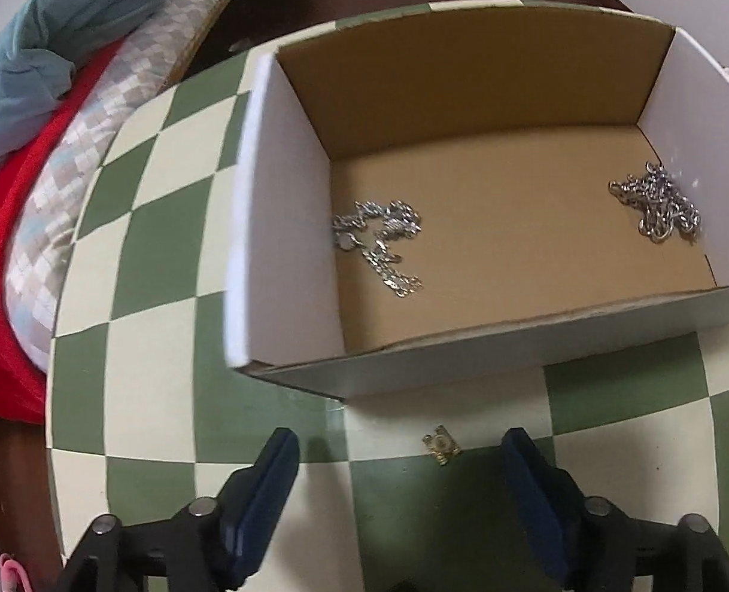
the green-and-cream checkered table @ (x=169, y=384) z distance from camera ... 160 mm
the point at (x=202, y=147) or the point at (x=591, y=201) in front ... the point at (x=591, y=201)
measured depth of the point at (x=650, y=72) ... 111 mm
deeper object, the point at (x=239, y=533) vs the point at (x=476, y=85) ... the point at (x=476, y=85)
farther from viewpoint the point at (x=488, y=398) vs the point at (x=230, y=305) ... the point at (x=488, y=398)
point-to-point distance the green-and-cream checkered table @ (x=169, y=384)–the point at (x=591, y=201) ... 217 mm
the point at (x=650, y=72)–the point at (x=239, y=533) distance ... 235 mm
